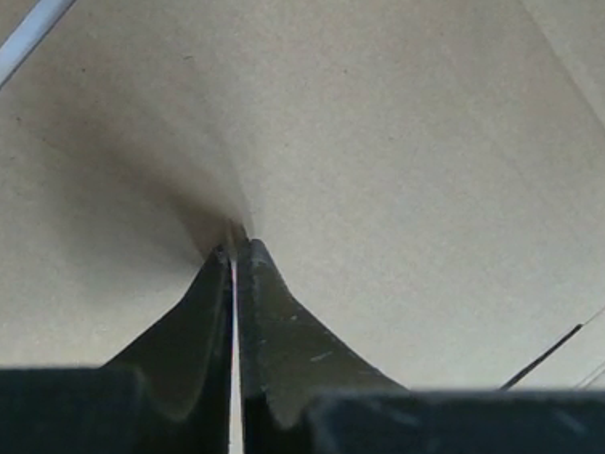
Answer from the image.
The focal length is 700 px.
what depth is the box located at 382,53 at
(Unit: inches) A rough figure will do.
About 5 in from the camera.
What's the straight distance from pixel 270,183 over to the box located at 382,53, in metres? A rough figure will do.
Just about 0.03 m.
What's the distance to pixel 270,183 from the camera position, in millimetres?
Around 145 mm.
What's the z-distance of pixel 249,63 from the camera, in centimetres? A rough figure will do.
It's about 13 cm away.
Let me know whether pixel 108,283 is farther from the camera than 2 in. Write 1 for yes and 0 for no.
1
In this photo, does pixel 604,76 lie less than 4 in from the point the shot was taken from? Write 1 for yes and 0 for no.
0
